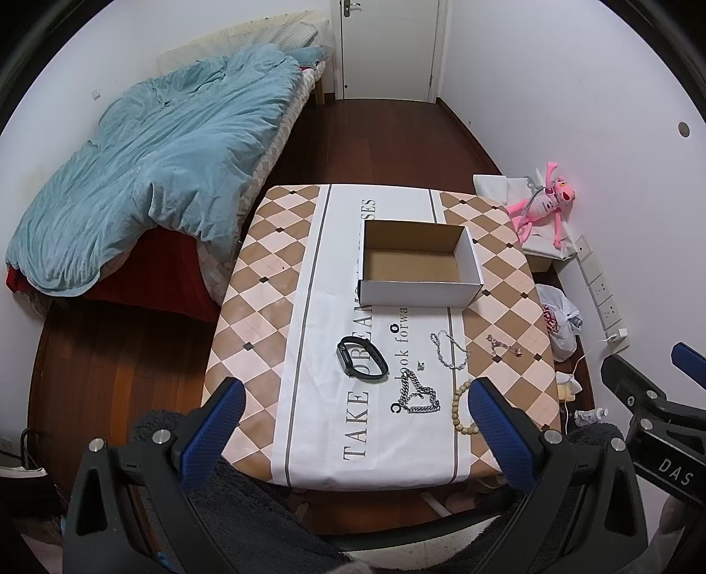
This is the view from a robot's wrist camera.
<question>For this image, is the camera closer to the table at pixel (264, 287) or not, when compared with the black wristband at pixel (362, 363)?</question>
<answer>Nope</answer>
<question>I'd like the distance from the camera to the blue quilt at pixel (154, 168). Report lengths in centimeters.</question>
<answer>38</answer>
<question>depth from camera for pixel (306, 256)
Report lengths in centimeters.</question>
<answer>47</answer>
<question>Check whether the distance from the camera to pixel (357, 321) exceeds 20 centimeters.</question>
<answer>Yep</answer>
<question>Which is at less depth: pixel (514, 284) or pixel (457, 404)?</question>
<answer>pixel (457, 404)</answer>
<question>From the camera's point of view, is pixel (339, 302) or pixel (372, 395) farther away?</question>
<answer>pixel (339, 302)</answer>
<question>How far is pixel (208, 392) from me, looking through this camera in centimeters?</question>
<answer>35</answer>
